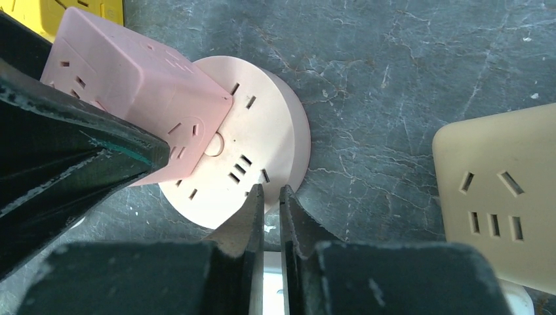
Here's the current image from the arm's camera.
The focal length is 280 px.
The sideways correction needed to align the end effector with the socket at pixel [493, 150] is 71 millimeters to the right.
